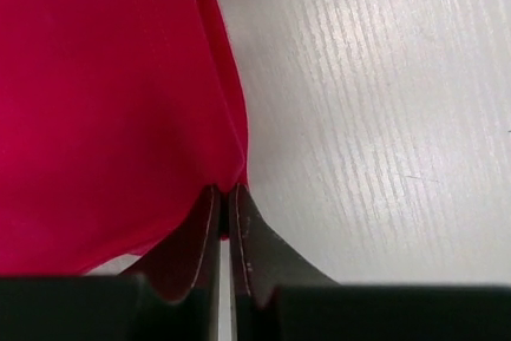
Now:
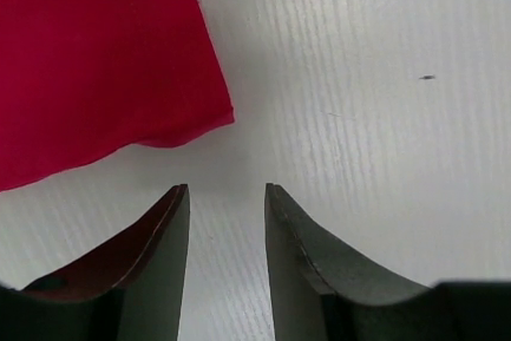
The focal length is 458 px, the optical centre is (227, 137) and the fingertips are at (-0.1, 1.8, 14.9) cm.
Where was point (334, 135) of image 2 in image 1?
[415, 199]
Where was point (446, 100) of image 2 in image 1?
out of view
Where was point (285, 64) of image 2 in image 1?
[354, 125]
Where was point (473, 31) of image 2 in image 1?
out of view
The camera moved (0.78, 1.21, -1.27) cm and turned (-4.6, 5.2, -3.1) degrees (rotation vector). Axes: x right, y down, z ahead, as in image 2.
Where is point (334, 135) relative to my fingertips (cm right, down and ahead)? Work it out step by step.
Same point in image 1: (415, 199)
Lens distortion: small
Corrected for the turn = (415, 199) rotated by (4.6, -5.2, 3.1) degrees = (364, 169)
Disparity in y = 169 - 135 = 34 px
Pixels from centre = 169 - 137 = 32 px
Depth = (focal length * move down - pixels from centre * move ahead) / disparity = (458 * 1.21 - 32 * (-1.27)) / 34 = (554.18 - (-40.64)) / 34 = 594.82 / 34 = 17.5 cm
Right of the camera = (x - centre x) * depth / focal length = (334 - 227) * 17.5 / 458 = 4.1 cm
Down from the camera = (y - centre y) * depth / focal length = (135 - 137) * 17.5 / 458 = -0.1 cm
Offset = (right, down, depth) - fingertips = (4.1, -0.1, 17.5) - (-0.1, 1.8, 14.9) = (4.2, -1.9, 2.6) cm
Is that point where the fingertips would close? no
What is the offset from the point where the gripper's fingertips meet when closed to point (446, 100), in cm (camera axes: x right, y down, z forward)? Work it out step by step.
Same point in image 1: out of view, so can't triangulate
Estimated depth ≈ 16.9 cm
Right of the camera = (x - centre x) * depth / focal length = (446 - 227) * 16.9 / 458 = 8.1 cm
Down from the camera = (y - centre y) * depth / focal length = (100 - 137) * 16.9 / 458 = -1.4 cm
Offset = (right, down, depth) - fingertips = (8.1, -1.4, 16.9) - (-0.1, 1.8, 14.9) = (8.2, -3.2, 2.0) cm
Is that point where the fingertips would close? no
